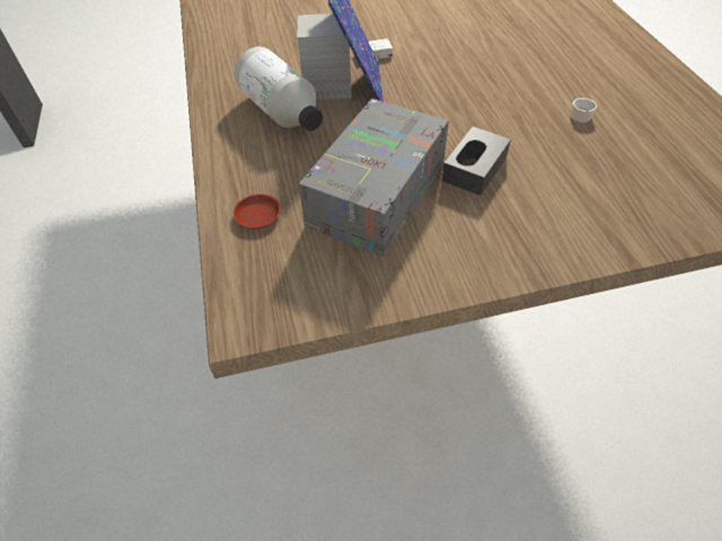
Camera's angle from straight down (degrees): 38
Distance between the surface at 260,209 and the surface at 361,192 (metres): 0.147
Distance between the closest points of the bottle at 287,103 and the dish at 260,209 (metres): 0.112
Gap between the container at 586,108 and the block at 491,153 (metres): 0.130
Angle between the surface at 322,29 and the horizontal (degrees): 0
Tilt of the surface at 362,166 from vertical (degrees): 90
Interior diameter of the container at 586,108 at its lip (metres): 0.029
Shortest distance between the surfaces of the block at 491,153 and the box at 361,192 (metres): 0.010
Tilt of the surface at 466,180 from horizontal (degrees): 90
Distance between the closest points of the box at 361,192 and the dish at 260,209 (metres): 0.032
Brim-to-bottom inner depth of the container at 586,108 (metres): 0.015
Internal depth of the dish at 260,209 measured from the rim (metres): 0.006
